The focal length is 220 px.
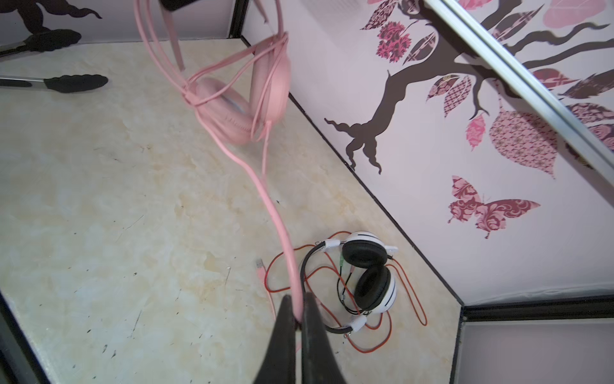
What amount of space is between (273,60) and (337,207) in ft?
1.373

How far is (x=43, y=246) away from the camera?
31.2cm

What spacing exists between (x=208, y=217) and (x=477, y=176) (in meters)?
0.656

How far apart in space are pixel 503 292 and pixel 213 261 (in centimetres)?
79.9

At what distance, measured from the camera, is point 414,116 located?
0.581 metres

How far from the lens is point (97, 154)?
1.308 ft

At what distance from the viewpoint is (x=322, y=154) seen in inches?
26.94

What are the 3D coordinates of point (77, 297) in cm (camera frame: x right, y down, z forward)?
(-31.1, 15.4, 30.4)

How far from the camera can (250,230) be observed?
464 millimetres

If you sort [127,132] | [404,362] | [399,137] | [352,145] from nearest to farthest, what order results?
[127,132], [404,362], [399,137], [352,145]

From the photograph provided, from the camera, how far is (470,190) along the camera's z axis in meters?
0.572

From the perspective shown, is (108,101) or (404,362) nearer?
(108,101)

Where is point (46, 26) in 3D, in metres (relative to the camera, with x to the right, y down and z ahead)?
(-0.562, -0.324, 0.478)

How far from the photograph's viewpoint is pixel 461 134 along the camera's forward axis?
533 mm

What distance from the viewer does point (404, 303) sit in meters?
0.559

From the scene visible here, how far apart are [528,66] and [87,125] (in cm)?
86.0
